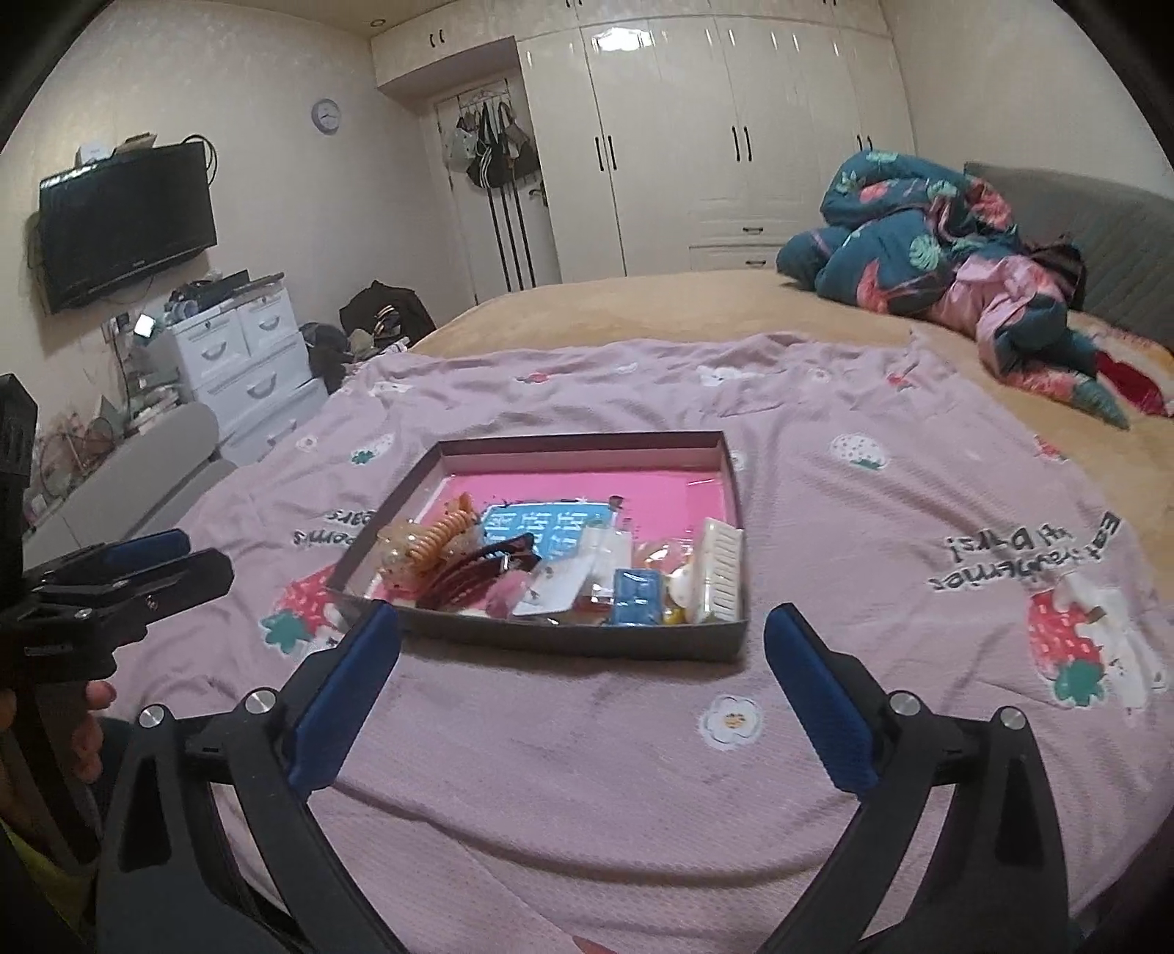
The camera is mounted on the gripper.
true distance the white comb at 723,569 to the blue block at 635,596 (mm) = 56
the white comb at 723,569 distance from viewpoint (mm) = 260
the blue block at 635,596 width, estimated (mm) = 30
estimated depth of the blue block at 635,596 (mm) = 262
